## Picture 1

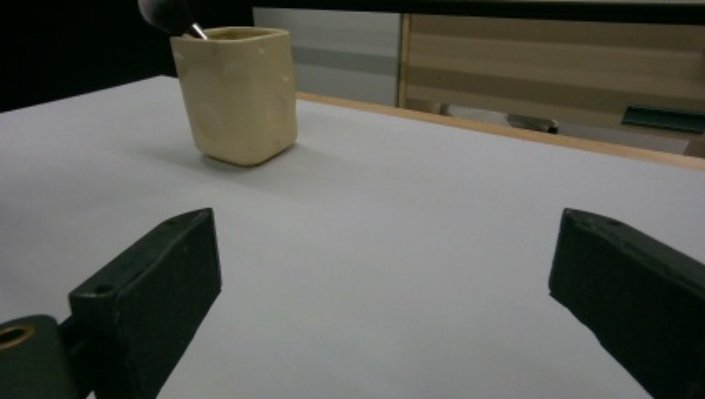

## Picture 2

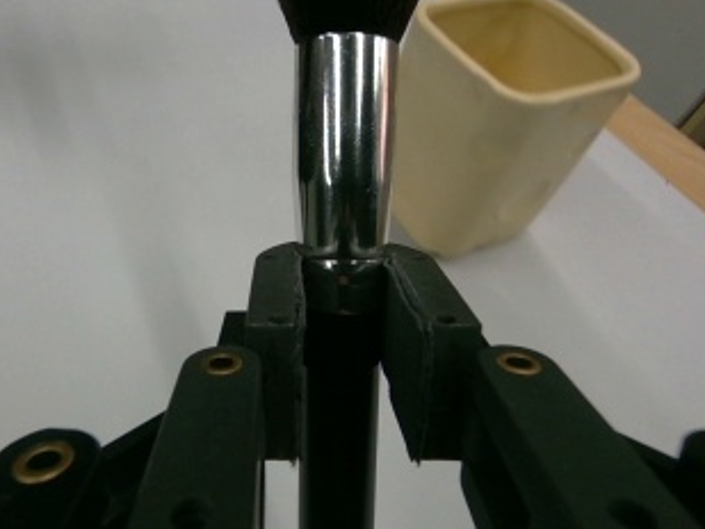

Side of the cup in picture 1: left.
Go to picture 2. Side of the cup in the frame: right.
